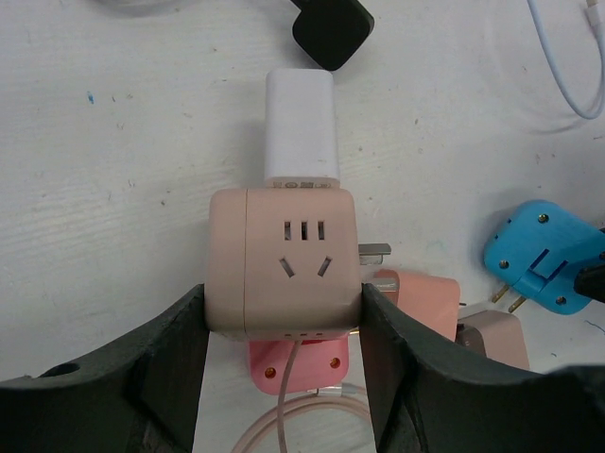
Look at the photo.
The way the white plug at (x=301, y=127) must go, vertically in the frame, to land at the beige cube socket at (x=285, y=260) is down.
Sliding the beige cube socket at (x=285, y=260) over to the black plug at (x=331, y=28) would move it in the image in this vertical direction: up.
Decreasing the gripper's distance from the black plug at (x=331, y=28) requires a lateral move to the right.
